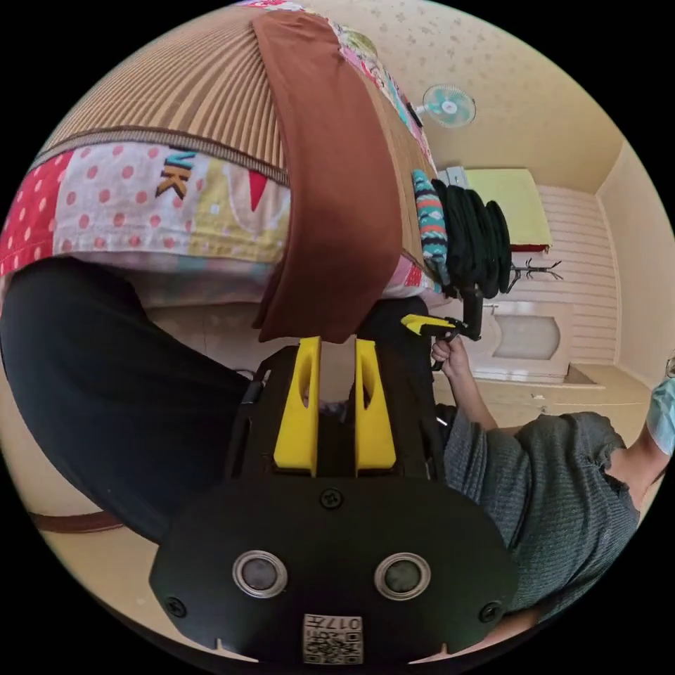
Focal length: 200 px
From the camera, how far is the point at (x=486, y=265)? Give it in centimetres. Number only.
59.6
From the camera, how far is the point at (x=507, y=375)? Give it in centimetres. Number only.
225.4
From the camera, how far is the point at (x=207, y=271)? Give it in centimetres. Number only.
17.4
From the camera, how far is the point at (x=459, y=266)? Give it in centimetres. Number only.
62.1
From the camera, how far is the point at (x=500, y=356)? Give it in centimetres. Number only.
229.2
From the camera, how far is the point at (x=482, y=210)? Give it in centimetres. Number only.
55.1
